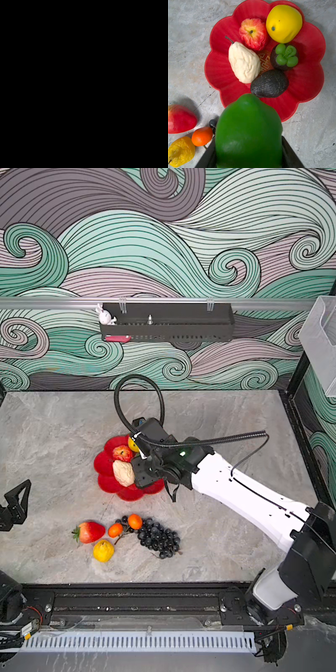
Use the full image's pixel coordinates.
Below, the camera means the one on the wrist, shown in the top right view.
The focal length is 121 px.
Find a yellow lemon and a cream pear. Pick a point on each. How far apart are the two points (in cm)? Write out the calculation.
Yellow lemon: at (283, 22), depth ≈ 21.7 cm
Cream pear: at (244, 63), depth ≈ 23.8 cm
Gap across the image ≈ 9.7 cm
Depth gap = 23.8 - 21.7 = 2.1 cm
Straight-line distance = sqrt(gap across the image^2 + depth gap^2) = sqrt(9.7^2 + 2.1^2) = 9.9 cm
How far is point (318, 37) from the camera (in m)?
0.25
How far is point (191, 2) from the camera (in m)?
0.35
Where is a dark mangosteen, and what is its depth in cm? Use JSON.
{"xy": [283, 56], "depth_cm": 23.9}
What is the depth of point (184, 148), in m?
0.26
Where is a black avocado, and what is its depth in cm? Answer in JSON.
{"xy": [270, 83], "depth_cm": 23.7}
